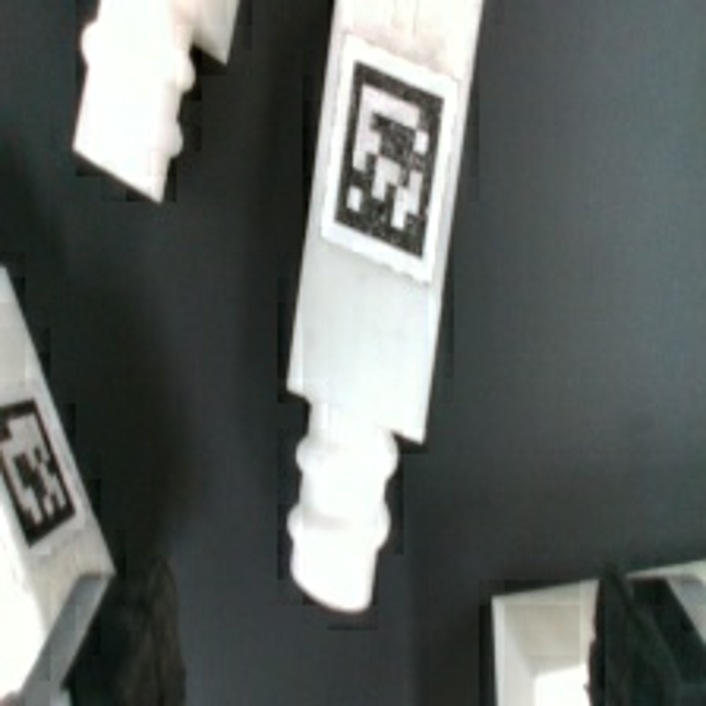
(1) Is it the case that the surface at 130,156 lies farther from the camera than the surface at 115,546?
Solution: No.
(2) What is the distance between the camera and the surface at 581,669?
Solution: 10.8 cm.
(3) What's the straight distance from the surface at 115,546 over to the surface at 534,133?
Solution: 13.3 cm.
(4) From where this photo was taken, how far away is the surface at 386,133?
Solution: 11.0 cm.
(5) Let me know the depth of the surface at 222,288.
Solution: 13.8 cm.
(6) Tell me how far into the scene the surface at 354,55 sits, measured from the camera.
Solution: 10.9 cm.
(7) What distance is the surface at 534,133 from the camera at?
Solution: 13.9 cm.
